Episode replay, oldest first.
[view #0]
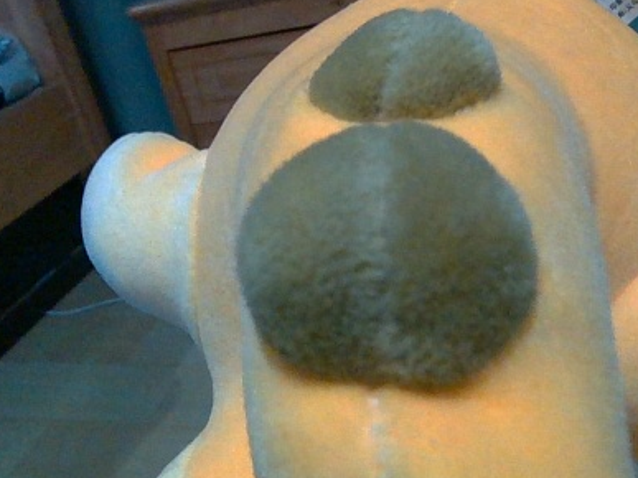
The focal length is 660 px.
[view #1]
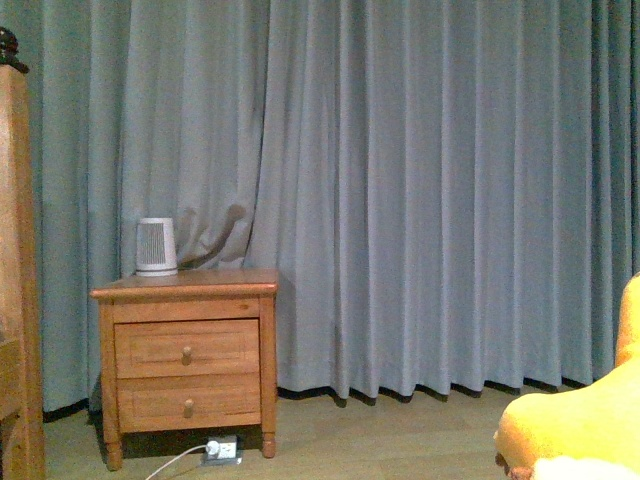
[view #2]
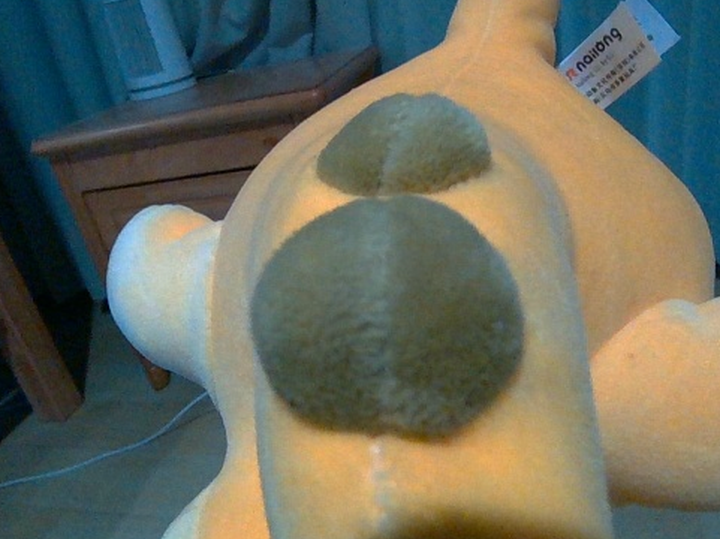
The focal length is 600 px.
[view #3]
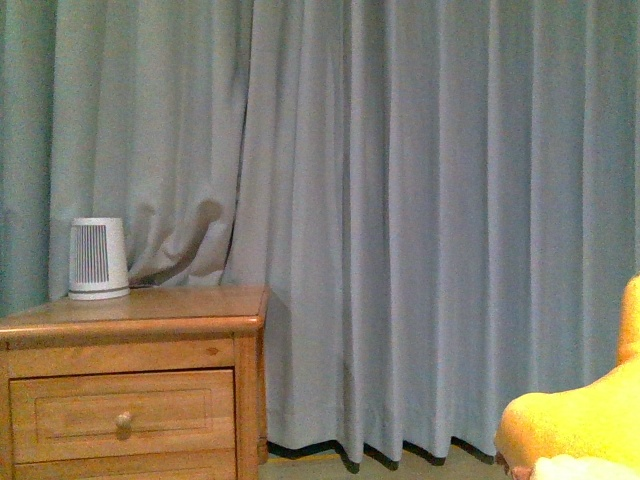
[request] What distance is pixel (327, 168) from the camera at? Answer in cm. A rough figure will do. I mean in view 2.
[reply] 7
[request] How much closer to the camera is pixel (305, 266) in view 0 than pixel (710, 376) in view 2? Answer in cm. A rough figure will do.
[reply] 5
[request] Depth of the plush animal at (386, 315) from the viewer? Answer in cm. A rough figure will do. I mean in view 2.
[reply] 5
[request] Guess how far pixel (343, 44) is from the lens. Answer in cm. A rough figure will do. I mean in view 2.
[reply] 102
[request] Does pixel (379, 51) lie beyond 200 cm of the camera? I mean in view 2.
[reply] No.
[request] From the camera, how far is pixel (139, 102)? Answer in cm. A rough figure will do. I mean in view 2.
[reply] 100
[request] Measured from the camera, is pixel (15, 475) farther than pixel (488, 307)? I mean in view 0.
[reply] Yes.
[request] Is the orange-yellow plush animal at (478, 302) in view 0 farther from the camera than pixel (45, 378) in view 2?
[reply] No.
